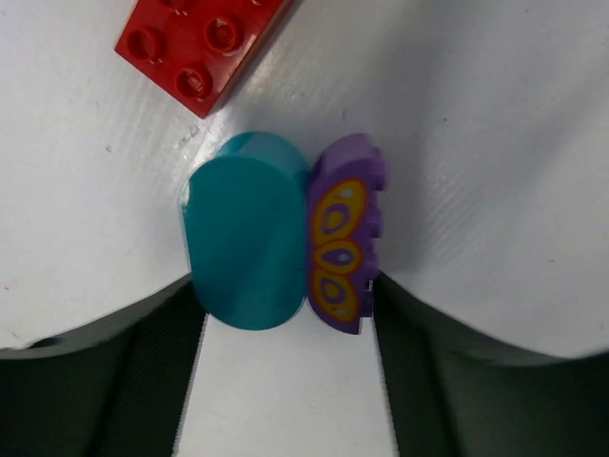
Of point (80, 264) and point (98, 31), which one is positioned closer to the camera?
point (98, 31)

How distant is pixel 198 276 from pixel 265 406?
11.0cm

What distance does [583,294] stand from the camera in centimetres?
15.2

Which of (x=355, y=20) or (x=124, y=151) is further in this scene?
(x=124, y=151)

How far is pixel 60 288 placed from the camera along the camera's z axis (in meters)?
0.175

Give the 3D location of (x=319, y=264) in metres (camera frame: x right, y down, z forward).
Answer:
(0.005, 0.010, 0.115)

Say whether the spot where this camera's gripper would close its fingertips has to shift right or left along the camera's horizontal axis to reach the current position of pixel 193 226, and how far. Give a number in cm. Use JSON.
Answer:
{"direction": "left", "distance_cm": 2.8}

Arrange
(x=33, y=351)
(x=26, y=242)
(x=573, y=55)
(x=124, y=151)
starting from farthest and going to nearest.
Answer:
(x=26, y=242) → (x=124, y=151) → (x=573, y=55) → (x=33, y=351)

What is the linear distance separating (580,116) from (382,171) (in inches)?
2.89

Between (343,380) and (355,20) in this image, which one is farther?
(343,380)

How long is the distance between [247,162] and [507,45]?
0.291ft

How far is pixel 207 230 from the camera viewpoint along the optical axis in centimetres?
11.6

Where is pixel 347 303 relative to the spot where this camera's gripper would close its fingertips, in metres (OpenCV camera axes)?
(0.020, 0.006, -0.029)

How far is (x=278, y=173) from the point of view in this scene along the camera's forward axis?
10.6 cm

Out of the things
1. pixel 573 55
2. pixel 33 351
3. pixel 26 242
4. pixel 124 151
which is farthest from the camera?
pixel 26 242

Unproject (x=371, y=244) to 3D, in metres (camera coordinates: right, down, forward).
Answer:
(0.021, 0.004, 0.114)

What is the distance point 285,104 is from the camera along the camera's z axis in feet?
0.421

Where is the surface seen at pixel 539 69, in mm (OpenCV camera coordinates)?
(75, -51, 117)

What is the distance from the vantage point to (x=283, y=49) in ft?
0.396

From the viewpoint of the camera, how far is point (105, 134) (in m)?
0.139

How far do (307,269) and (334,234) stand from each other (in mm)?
15

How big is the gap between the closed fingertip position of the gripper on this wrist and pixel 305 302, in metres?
0.023

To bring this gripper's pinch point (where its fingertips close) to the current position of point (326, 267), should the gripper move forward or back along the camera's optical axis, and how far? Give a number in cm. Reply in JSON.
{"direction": "back", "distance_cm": 3.4}

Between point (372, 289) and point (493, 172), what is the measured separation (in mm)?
61

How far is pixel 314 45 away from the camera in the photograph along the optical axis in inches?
4.70

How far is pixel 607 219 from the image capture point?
0.449ft

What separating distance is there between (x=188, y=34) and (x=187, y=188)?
4.3cm
